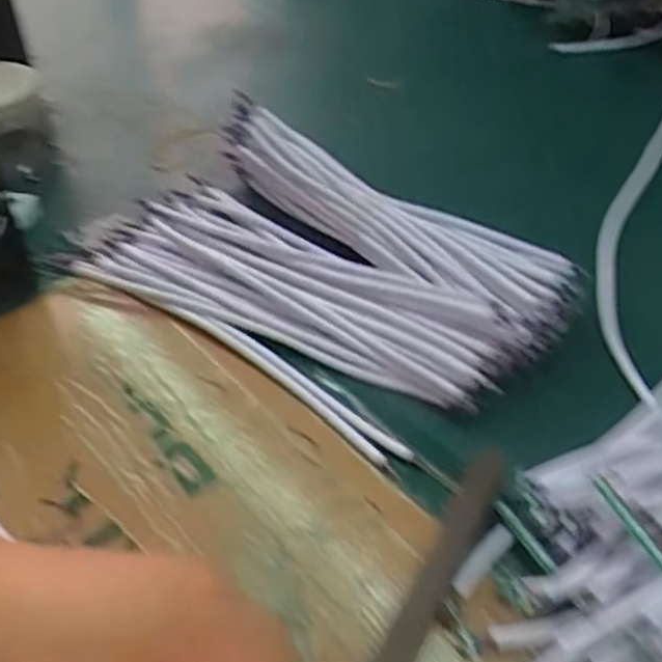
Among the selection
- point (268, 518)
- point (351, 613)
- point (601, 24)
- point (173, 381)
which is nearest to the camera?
point (351, 613)

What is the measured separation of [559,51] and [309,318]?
48.1 cm

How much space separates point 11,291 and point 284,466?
244 mm

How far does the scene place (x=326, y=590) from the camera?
0.336 m

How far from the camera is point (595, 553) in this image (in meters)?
0.335

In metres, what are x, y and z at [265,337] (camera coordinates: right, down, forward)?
(-0.042, 0.004, 0.448)

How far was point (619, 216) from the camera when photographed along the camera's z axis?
0.533 metres

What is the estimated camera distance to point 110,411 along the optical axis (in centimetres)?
41.1

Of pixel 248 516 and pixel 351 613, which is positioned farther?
pixel 248 516

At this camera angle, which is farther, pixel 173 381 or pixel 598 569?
pixel 173 381

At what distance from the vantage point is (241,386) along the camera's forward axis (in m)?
0.427

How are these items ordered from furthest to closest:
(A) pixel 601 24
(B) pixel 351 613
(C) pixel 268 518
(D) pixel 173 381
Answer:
(A) pixel 601 24 > (D) pixel 173 381 > (C) pixel 268 518 > (B) pixel 351 613

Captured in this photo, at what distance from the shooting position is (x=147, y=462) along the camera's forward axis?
38.4 cm

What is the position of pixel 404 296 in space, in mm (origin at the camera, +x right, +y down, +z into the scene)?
(46, -22, 444)

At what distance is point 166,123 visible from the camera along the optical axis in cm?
66.8

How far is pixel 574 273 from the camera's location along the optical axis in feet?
1.496

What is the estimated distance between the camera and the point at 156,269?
0.485 meters

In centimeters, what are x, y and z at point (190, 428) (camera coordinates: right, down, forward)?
(-7.9, 5.5, 40.1)

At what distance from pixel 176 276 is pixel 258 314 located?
0.067 metres

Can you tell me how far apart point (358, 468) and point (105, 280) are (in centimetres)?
22.4

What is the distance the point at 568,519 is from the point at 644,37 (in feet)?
1.934

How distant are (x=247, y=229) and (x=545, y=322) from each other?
8.51 inches

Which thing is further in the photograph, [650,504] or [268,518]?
[268,518]
